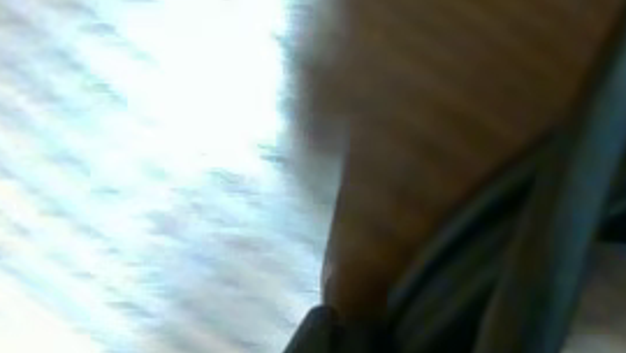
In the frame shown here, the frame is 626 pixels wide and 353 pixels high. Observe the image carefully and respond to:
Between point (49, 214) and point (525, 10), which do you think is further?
point (49, 214)

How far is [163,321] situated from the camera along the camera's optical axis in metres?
0.107

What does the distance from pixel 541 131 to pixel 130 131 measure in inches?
1.89

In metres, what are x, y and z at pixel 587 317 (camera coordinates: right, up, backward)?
(0.034, -0.017, -0.091)

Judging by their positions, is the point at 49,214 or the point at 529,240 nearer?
the point at 529,240

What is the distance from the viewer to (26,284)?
10.9 centimetres

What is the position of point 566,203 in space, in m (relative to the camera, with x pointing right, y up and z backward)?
(0.022, -0.002, -0.063)

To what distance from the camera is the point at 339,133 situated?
8.6cm

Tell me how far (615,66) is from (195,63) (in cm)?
4.6

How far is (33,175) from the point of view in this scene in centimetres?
9.9

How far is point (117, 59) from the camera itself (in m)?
0.088

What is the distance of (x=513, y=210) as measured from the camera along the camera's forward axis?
8.3cm

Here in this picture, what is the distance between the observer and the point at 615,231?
0.083m

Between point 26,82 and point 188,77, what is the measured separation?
21 mm

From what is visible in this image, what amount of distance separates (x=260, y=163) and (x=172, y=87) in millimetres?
14

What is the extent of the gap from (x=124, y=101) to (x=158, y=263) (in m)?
0.023

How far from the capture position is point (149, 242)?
10.1 cm

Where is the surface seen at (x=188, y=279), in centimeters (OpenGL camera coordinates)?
(-1.6, -1.3, -10.2)

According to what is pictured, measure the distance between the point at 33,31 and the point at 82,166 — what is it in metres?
0.018

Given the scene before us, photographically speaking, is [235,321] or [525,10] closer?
[525,10]

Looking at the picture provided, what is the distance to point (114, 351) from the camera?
112 millimetres
